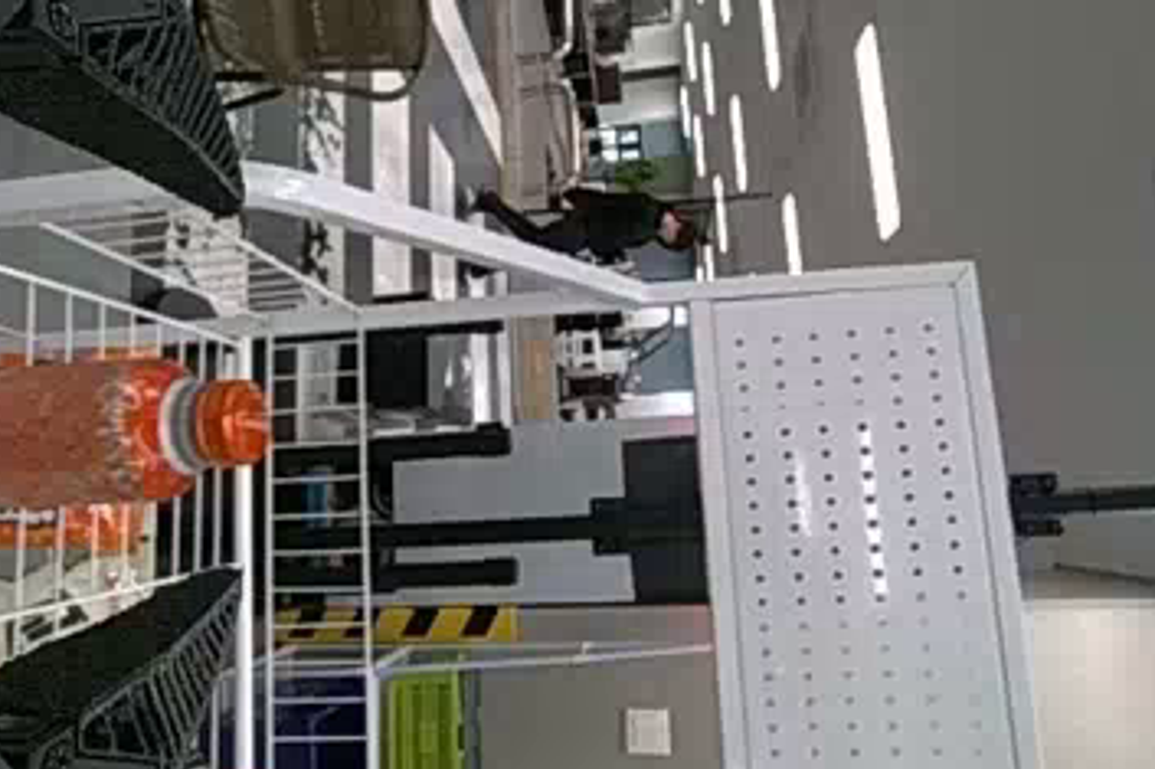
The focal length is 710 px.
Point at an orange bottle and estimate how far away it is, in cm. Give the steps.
Location: (103, 433)
Opposite edges: (99, 361), (109, 501)
Apparent size = sqrt((109 - 99)**2 + (501 - 361)**2) = 140 px
Actual size ~ 6.1 cm
Depth = focal length * actual size / apparent size = 710 * 6.1 / 140 = 30.9 cm
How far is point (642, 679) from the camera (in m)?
2.031
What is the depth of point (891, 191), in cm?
387.7
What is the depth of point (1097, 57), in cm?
239.7
